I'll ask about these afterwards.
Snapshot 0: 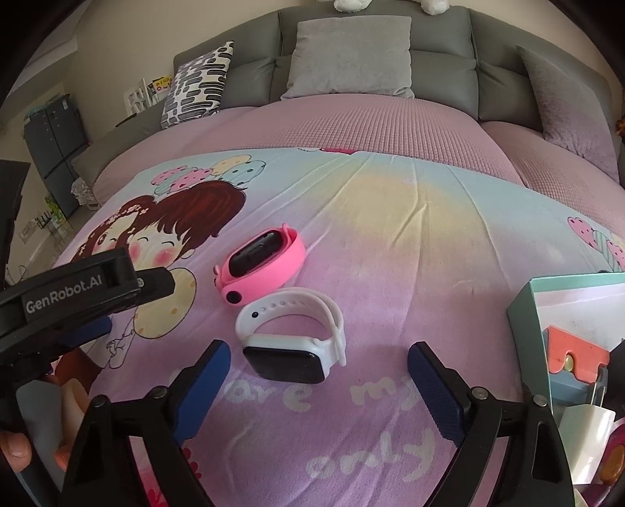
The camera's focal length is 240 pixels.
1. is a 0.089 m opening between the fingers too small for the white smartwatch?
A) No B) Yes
A)
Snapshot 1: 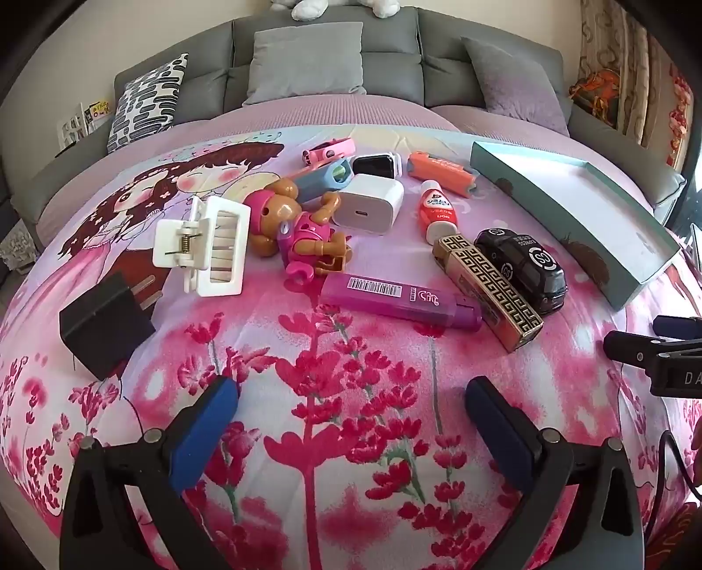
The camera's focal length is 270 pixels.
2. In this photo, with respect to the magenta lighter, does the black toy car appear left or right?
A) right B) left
A)
